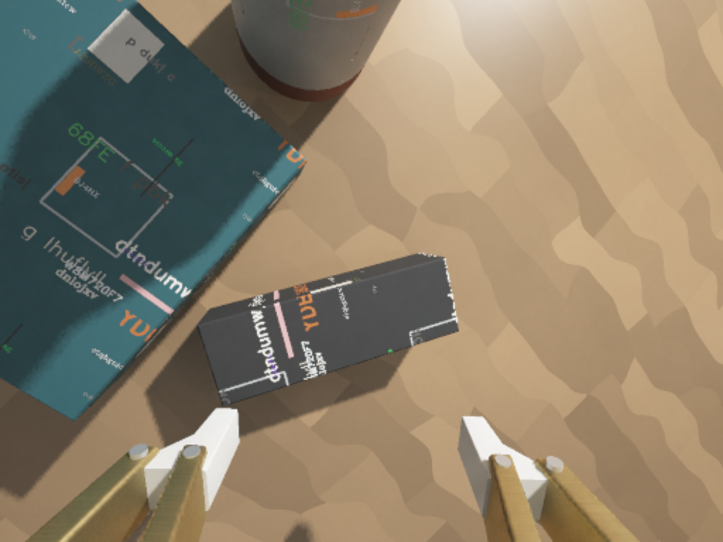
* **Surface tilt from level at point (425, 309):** 0°
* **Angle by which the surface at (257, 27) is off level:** 90°
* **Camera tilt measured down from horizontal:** 75°
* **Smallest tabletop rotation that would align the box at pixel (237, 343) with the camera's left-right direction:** 13°
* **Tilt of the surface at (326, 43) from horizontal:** 90°
